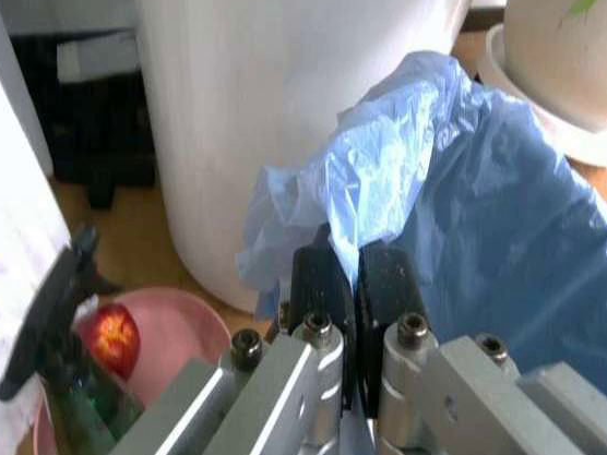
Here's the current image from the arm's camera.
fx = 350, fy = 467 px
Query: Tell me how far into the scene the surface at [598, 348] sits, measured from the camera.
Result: About 20.3 centimeters from the camera.
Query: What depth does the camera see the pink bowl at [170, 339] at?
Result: 44.0 centimeters.
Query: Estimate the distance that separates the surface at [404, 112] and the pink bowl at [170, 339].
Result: Straight line: 38.5 centimeters.
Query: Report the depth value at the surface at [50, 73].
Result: It's about 60.7 centimeters away.
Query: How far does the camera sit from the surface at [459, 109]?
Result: 18.7 centimeters, roughly.
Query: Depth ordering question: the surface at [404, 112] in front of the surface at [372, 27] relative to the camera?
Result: Yes
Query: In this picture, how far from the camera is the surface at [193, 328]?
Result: Roughly 44.9 centimeters from the viewpoint.
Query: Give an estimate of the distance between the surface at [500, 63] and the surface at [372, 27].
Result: I'd say 70.3 centimeters.
